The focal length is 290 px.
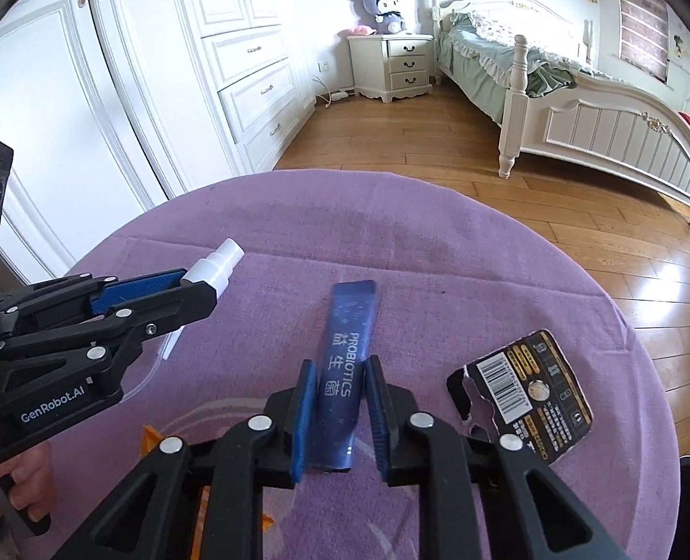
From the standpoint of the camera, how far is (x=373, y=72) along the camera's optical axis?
1.92 metres

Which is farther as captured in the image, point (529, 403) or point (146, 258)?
point (146, 258)

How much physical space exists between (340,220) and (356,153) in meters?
1.40

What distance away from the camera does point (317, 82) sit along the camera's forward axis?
78.67 inches

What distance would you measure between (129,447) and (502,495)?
0.17m

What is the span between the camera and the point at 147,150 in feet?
1.87

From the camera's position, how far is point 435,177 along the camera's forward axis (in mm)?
1220

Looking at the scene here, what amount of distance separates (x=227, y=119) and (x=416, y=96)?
6.050 ft

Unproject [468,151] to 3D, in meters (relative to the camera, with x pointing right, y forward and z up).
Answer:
(0.666, 1.373, 0.700)

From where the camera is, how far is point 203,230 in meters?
0.20

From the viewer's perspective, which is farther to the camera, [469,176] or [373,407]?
[469,176]

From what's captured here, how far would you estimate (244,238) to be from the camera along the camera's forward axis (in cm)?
19.2

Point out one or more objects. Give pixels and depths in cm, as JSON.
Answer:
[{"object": "barcode", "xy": [503, 387], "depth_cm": 10.8}]

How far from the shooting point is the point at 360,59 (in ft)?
6.28

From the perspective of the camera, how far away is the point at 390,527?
84 millimetres

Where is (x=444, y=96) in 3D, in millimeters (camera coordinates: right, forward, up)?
(869, 2075, 1611)

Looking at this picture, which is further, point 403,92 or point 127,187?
point 403,92

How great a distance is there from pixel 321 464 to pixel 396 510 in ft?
0.12
